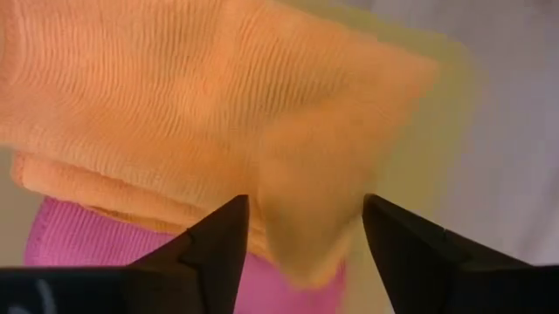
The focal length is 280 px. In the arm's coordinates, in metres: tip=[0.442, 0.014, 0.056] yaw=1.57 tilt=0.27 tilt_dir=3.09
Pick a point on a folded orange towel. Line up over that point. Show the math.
Folded orange towel: pixel (201, 113)
Spot straight below the gripper: (303, 197)
Gap right in the picture ≈ -0.047 m
Gap up in the picture ≈ 0.039 m
Picture right, in the arm's axes = (cos(yaw), sin(yaw)) = (cos(1.57), sin(1.57)) = (0.001, 1.000)
Picture up, in the arm's axes = (-sin(yaw), cos(yaw)) = (-1.000, 0.001)
Move = gap right · picture right + gap up · picture up = -0.047 · (0.001, 1.000) + 0.039 · (-1.000, 0.001) = (-0.039, -0.047) m
Target = tip + move = (0.442, 0.014) + (-0.039, -0.047) = (0.403, -0.033) m
Distance to move = √((-0.039)² + (-0.047)²) = 0.061 m
Lined up before moving (within 0.02 m)? 0.061 ≥ 0.02, so no
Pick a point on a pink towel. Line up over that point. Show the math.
Pink towel: pixel (79, 244)
Spot straight below the gripper: (303, 197)
Gap right in the picture ≈ -0.109 m
Gap up in the picture ≈ -0.023 m
Picture right, in the arm's axes = (cos(yaw), sin(yaw)) = (cos(1.57), sin(1.57)) = (0.001, 1.000)
Picture up, in the arm's axes = (-sin(yaw), cos(yaw)) = (-1.000, 0.001)
Move = gap right · picture right + gap up · picture up = -0.109 · (0.001, 1.000) + (-0.023) · (-1.000, 0.001) = (0.023, -0.109) m
Target = tip + move = (0.442, 0.014) + (0.023, -0.109) = (0.465, -0.095) m
Distance to move = √(0.023² + (-0.109)²) = 0.111 m
Lined up before moving (within 0.02 m)? 0.111 ≥ 0.02, so no
